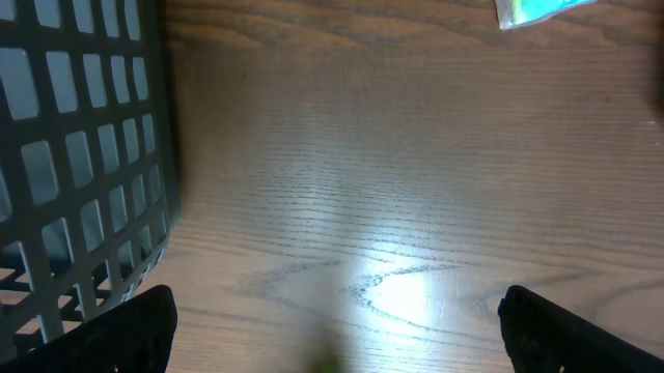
**Question:** How far ahead of the fingertips is the teal wipes packet seen at (x=513, y=20), measured along the gripper's pointing direction? Use inches. A rough figure will do.
**Answer:** 6 inches

**Question:** How much should the hand move in the plane perpendicular to the gripper's axis to point right at the teal wipes packet seen at (x=513, y=20)? Use inches. A rough figure will do.
**Answer:** Right by 4 inches, up by 3 inches

